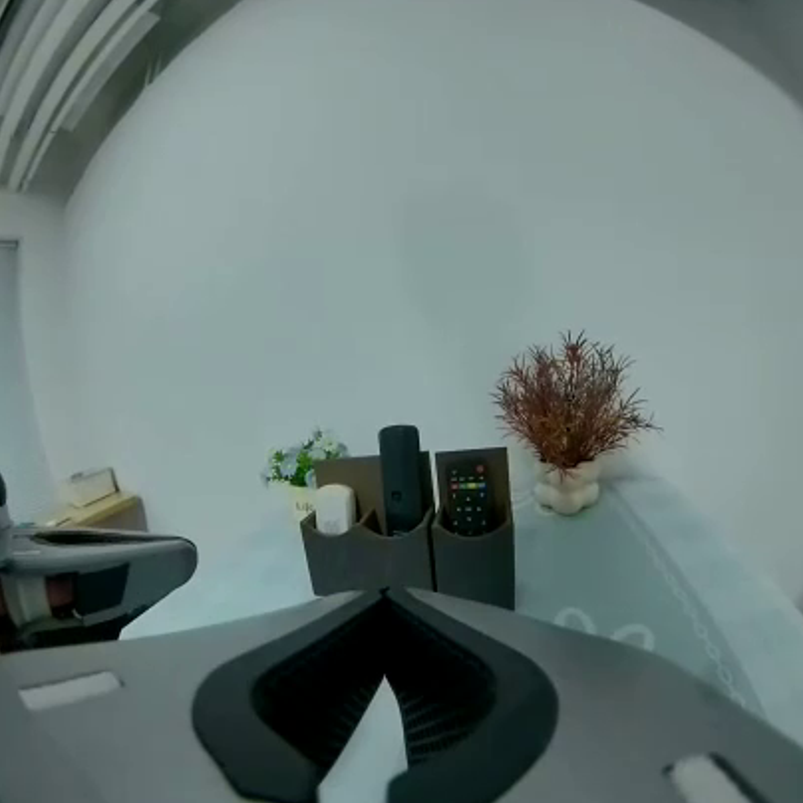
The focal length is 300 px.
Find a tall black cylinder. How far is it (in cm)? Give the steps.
Location: (400, 470)
Endpoints: (398, 425), (407, 532)
Size in pixels = √((407 - 398)² + (532 - 425)²) = 107 px
Real size ≈ 11.9 cm
Distance from the camera = focal length · real size / size in pixels = 300 · 11.9 / 107 = 33.4 cm
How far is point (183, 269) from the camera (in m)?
0.71
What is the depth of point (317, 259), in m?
0.57
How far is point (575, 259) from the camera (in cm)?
41.9
